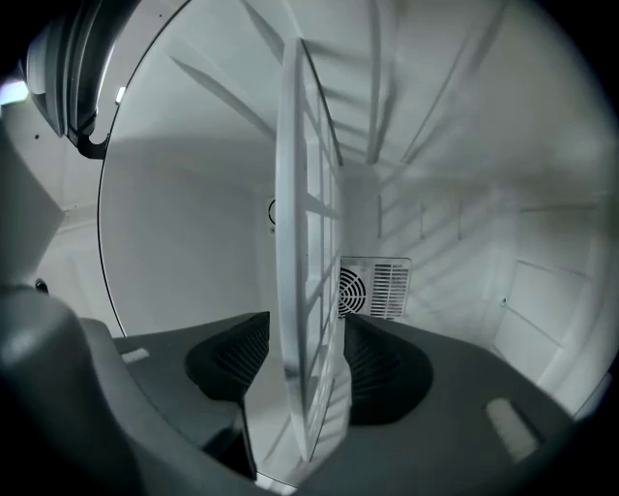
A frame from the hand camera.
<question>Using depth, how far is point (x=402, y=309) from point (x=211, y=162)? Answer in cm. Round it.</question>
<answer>Approximately 32 cm</answer>
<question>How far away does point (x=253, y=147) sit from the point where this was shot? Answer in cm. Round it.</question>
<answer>Approximately 12 cm</answer>
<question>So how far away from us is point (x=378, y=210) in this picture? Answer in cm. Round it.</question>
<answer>Approximately 18 cm</answer>
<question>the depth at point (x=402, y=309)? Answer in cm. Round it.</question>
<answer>Approximately 19 cm</answer>
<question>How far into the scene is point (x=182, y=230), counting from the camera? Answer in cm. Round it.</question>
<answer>Approximately 13 cm</answer>
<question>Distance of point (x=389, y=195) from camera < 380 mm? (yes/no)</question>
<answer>Yes</answer>
